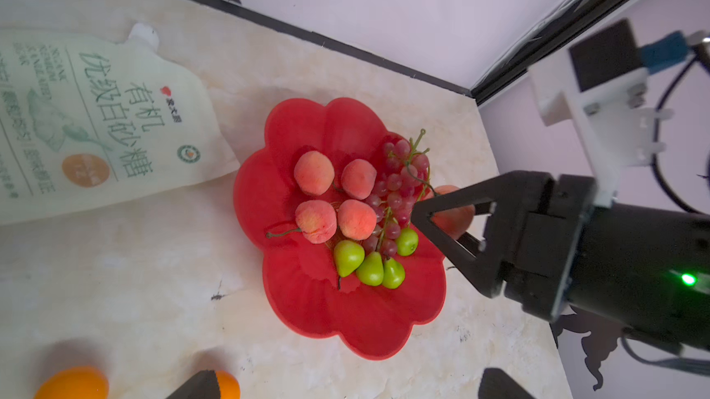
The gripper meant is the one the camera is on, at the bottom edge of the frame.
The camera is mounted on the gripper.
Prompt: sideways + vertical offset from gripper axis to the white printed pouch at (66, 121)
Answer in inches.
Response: Left: 8.0 in, then up: 2.4 in

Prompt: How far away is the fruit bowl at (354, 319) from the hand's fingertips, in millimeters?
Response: 174 mm

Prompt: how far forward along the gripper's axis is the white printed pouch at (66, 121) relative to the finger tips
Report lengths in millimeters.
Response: 155 mm

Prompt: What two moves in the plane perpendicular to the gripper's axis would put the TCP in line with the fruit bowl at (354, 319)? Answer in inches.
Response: Right: 0.4 in, then down: 4.1 in

